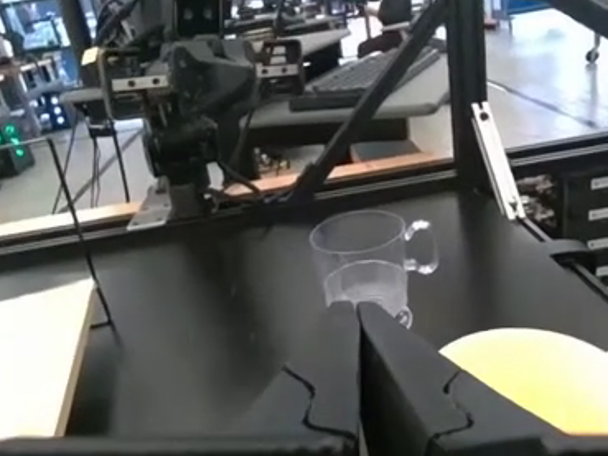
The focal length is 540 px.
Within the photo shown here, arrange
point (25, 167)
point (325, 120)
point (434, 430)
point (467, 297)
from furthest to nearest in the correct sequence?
point (25, 167)
point (325, 120)
point (467, 297)
point (434, 430)

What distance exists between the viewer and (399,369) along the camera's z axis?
0.074m

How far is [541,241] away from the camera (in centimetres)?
52.8

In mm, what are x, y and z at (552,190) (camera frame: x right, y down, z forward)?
(330, -50, 703)

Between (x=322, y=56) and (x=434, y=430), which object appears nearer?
(x=434, y=430)

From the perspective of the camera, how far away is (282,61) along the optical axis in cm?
51.5

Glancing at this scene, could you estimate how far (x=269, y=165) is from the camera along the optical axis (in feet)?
3.189

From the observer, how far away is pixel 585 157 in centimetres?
68.6

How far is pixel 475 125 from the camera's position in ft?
2.131

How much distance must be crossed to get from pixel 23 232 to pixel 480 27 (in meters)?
0.664

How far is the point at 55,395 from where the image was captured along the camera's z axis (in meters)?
0.348

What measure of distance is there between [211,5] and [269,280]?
26.4 cm

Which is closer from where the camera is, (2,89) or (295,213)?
(295,213)

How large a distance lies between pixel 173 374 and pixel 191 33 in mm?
299

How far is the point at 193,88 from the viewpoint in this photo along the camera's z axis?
0.454 metres

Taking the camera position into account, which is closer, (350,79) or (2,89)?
(350,79)

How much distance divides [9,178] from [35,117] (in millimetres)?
776

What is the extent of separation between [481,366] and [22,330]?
0.368m

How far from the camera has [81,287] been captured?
19.24 inches

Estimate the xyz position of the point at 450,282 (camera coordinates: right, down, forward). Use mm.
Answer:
(132, 49, 479)

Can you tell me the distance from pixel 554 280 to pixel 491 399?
0.433m

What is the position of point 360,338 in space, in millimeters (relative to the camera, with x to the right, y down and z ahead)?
(9, 18, 86)

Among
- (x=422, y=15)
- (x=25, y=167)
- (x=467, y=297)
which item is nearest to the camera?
(x=467, y=297)
